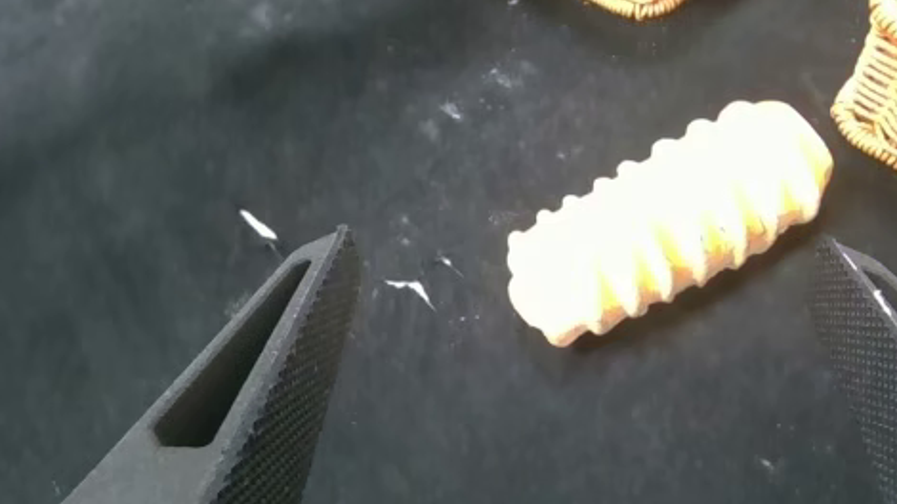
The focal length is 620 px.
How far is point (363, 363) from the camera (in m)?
0.284
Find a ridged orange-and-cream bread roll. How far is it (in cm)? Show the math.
Location: (695, 209)
Edges: (517, 312), (816, 134)
Size in pixels = sqrt((816 - 517)^2 + (312 - 134)^2) = 348 px
Actual size: about 14.5 cm
Distance from the camera = focal length * actual size / size in pixels = 620 * 14.5 / 348 = 25.8 cm
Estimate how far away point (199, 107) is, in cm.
38.2
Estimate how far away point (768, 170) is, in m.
0.255
